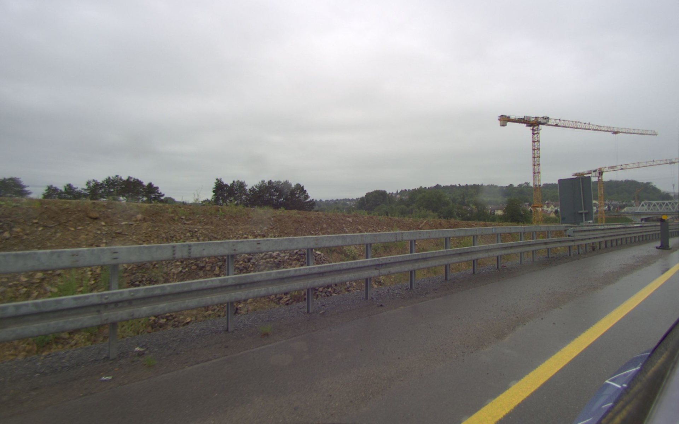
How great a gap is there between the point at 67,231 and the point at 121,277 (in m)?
2.39

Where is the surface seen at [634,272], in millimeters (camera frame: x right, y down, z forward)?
(7457, 1551, 8749)

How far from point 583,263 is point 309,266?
8.16 m

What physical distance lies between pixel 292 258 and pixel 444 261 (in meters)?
3.97

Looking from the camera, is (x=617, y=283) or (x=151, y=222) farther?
(x=151, y=222)

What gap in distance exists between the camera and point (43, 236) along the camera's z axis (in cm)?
852

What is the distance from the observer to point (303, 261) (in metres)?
9.27

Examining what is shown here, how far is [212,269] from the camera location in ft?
28.0

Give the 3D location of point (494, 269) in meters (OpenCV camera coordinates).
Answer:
(4.23, 1.58, 9.34)

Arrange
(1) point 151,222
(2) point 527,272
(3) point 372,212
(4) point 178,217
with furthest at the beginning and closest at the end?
(3) point 372,212 → (4) point 178,217 → (1) point 151,222 → (2) point 527,272

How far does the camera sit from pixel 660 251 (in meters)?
13.9

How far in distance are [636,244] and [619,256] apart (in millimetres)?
7295

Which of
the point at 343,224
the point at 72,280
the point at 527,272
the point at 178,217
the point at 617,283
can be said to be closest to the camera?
the point at 72,280

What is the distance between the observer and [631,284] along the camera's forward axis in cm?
731

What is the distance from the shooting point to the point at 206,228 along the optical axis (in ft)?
37.3

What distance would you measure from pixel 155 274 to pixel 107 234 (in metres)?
2.14

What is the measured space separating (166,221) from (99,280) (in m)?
3.14

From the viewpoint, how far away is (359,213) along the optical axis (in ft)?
60.0

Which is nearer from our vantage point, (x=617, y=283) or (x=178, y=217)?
(x=617, y=283)

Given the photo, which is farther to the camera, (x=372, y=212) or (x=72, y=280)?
(x=372, y=212)

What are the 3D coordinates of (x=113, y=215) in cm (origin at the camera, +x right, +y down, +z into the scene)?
(-641, 20, 1015)

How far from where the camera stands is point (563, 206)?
15.9 metres

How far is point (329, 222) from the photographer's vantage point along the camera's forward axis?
49.8 ft
